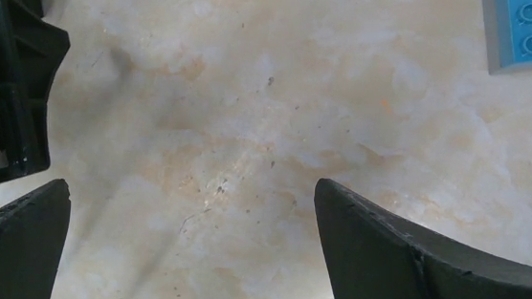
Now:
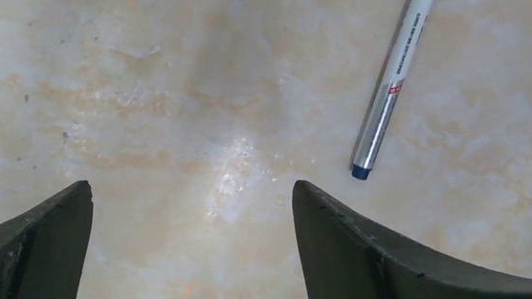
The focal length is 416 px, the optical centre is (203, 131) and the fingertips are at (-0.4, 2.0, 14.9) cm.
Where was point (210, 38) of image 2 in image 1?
[451, 155]
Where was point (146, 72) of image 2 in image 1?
[384, 169]
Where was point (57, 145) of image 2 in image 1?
[285, 210]
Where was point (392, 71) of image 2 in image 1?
out of view
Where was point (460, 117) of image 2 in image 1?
out of view
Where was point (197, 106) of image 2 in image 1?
[423, 210]
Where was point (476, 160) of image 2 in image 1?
out of view
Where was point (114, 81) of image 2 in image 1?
[352, 170]
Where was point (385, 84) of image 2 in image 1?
out of view
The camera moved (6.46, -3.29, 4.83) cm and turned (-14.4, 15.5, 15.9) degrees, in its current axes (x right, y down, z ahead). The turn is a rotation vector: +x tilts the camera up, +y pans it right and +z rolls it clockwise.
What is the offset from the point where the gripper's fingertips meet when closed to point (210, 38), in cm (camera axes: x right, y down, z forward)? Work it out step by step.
In image 1: (451, 155)
Lens distortion: small
Corrected for the turn = (451, 155) rotated by (14.4, -15.5, -15.9) degrees = (307, 4)
Disparity in x = 307 − 210 = 97 px
Pixels from centre = 307 − 203 = 104 px
Depth = (focal length × move right − pixels from centre × move ahead) / disparity = (416 × 6.46 − 104 × 4.83) / 97 = (2687.36 − 502.32) / 97 = 2185.04 / 97 = 22.5 cm
Right of the camera = (x − centre x) × depth / focal length = (210 − 203) × 22.5 / 416 = 0.4 cm
Down from the camera = (y − centre y) × depth / focal length = (38 − 131) × 22.5 / 416 = -5.0 cm
From the fingertips = (right, down, depth) − fingertips = (0.4, -5.0, 22.5) − (-0.4, 2.0, 14.9) = (0.8, -7.0, 7.6) cm
Is that point where the fingertips would close? no
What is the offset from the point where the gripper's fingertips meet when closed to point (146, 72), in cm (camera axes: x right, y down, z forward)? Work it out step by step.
In image 1: (384, 169)
Lens distortion: small
Corrected for the turn = (384, 169) rotated by (14.4, -15.5, -15.9) degrees = (254, 32)
Disparity in x = 254 − 146 = 108 px
Pixels from centre = 254 − 203 = 51 px
Depth = (focal length × move right − pixels from centre × move ahead) / disparity = (416 × 6.46 − 51 × 4.83) / 108 = (2687.36 − 246.33) / 108 = 2441.03 / 108 = 22.6 cm
Right of the camera = (x − centre x) × depth / focal length = (146 − 203) × 22.6 / 416 = -3.1 cm
Down from the camera = (y − centre y) × depth / focal length = (72 − 131) × 22.6 / 416 = -3.2 cm
From the fingertips = (right, down, depth) − fingertips = (-3.1, -3.2, 22.6) − (-0.4, 2.0, 14.9) = (-2.7, -5.2, 7.7) cm
Is that point where the fingertips would close? no
